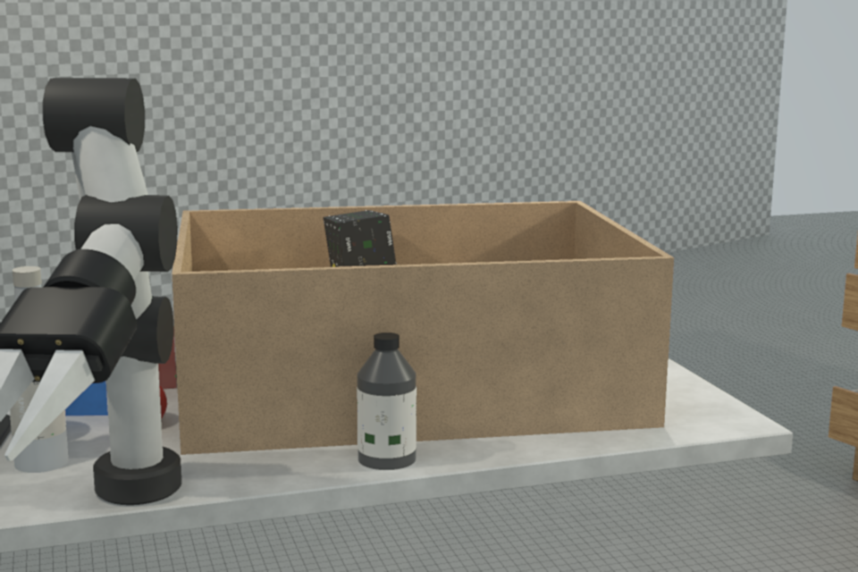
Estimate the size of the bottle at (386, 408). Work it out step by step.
Actual span ≈ 15.8 cm
Edges: (386, 332), (386, 469)
Span in the image = 469 - 332 = 137 px
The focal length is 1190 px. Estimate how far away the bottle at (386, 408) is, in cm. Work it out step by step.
Depth = focal length · actual span / span in the image = 1190 · 15.8 / 137 = 137.2 cm
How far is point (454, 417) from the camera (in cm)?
145.7
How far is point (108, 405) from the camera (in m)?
1.28
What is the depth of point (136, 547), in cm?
286.4
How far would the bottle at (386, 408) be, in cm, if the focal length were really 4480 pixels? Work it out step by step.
Depth = focal length · actual span / span in the image = 4480 · 15.8 / 137 = 516.7 cm
